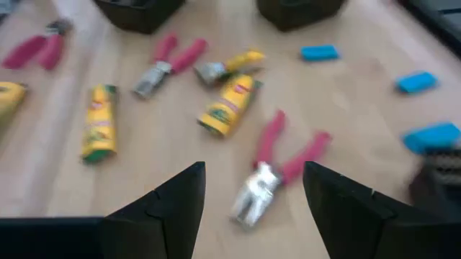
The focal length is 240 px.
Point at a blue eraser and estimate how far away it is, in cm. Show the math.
Location: (318, 53)
Opposite edges: (301, 55), (337, 51)
Size in pixels = √((337 - 301)² + (55 - 51)²) = 36 px
Physical size ≈ 5.3 cm
Distance = focal length × physical size / size in pixels = 240 × 5.3 / 36 = 35.3 cm
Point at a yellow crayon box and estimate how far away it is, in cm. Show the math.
Location: (99, 139)
Opposite edges: (85, 123), (115, 124)
Size in pixels = √((115 - 85)² + (124 - 123)²) = 30 px
Physical size ≈ 3.2 cm
Distance = focal length × physical size / size in pixels = 240 × 3.2 / 30 = 25.6 cm
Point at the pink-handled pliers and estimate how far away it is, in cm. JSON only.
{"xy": [269, 177], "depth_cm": 22.6}
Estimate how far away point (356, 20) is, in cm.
40.3
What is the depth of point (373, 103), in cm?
29.4
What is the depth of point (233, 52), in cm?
36.1
